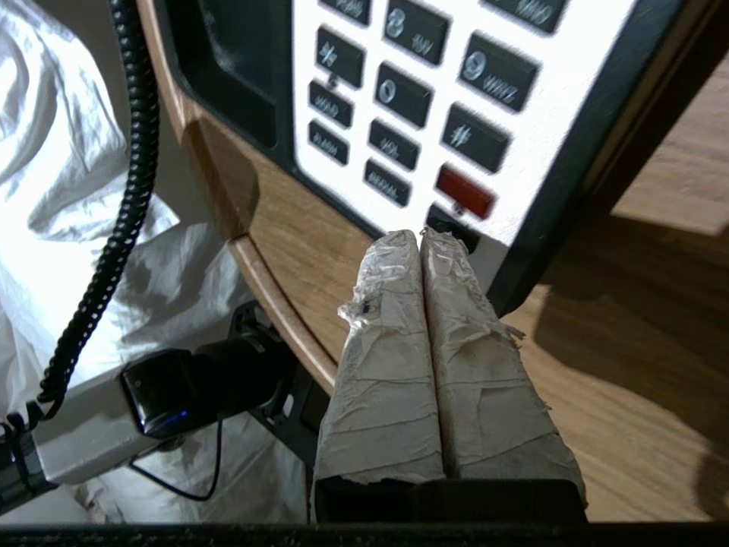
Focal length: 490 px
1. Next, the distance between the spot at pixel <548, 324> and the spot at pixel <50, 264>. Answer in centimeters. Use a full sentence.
The segment joining the spot at pixel <548, 324> and the spot at pixel <50, 264> has a length of 59.2 cm.
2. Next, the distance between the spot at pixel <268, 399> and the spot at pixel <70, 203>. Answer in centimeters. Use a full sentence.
The segment joining the spot at pixel <268, 399> and the spot at pixel <70, 203> has a length of 29.9 cm.
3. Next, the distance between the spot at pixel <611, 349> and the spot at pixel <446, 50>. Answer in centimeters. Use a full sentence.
The segment joining the spot at pixel <611, 349> and the spot at pixel <446, 50> has a length of 10.0 cm.
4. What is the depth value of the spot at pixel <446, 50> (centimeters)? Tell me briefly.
The depth of the spot at pixel <446, 50> is 9.2 cm.
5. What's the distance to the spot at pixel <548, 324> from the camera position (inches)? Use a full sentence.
Along the camera's viewing axis, the spot at pixel <548, 324> is 6.0 in out.
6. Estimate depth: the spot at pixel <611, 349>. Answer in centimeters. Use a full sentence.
The z-distance from the camera to the spot at pixel <611, 349> is 14.2 cm.
